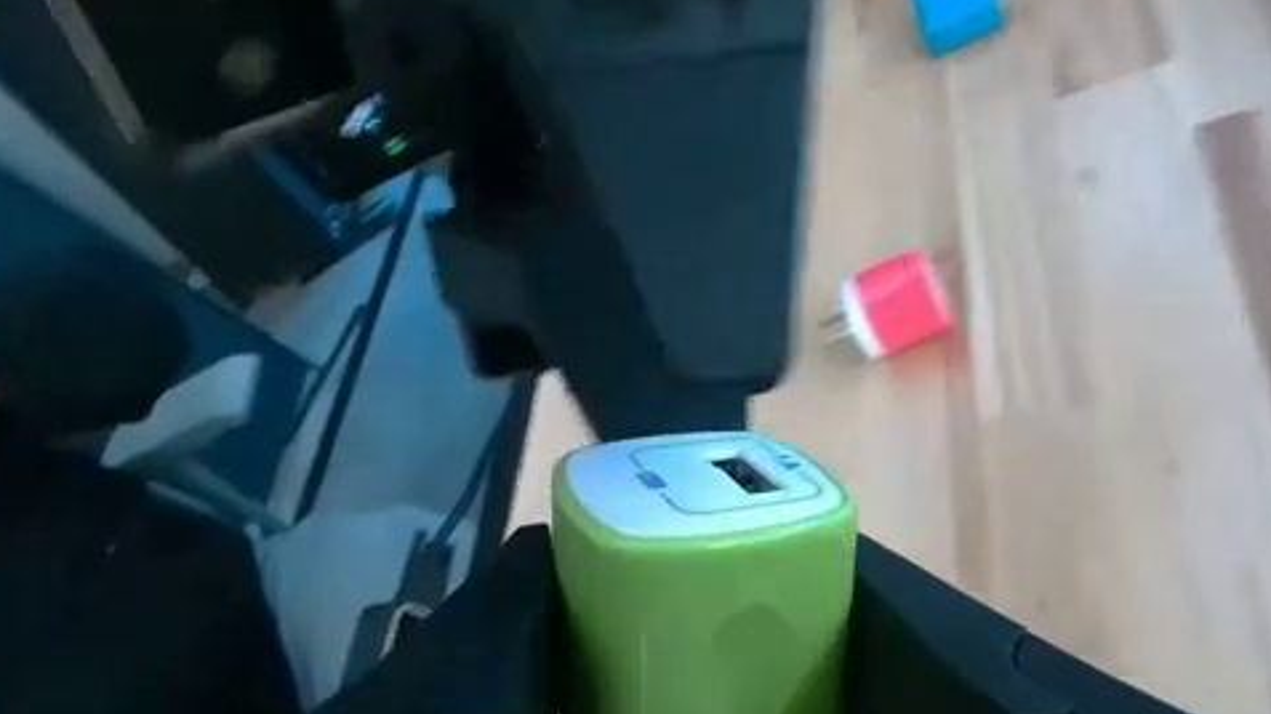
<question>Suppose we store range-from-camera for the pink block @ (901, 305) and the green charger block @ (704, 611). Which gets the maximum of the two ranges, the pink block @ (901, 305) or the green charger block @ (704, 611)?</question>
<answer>the pink block</answer>
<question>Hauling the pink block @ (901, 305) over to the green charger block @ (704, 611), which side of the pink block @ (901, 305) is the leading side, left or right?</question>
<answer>left</answer>
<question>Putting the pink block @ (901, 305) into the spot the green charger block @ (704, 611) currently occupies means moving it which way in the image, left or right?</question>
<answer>left</answer>
